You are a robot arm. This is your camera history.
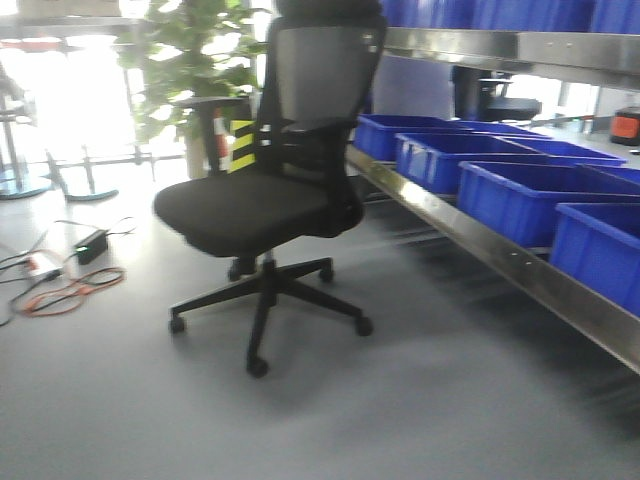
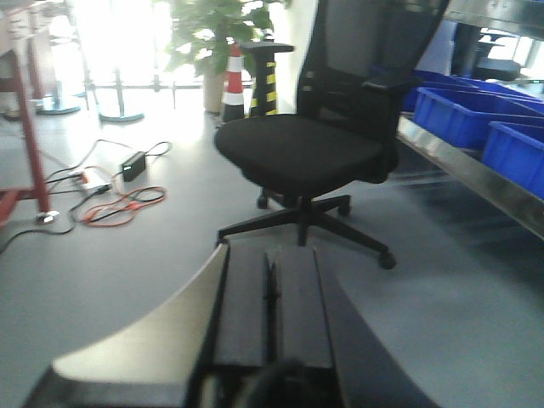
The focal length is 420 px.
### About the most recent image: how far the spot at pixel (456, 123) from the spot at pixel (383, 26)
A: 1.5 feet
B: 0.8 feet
A

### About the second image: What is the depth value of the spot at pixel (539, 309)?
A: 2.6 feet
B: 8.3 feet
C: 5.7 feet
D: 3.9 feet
D

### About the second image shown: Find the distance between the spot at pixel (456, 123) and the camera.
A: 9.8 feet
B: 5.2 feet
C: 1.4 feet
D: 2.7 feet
B

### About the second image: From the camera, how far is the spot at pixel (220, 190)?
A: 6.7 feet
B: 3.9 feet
A

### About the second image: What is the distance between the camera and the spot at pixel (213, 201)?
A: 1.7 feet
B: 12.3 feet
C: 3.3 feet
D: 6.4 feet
D

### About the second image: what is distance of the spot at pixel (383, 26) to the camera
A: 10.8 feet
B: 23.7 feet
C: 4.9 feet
C

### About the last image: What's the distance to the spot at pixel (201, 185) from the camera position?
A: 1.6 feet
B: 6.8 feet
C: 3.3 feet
B

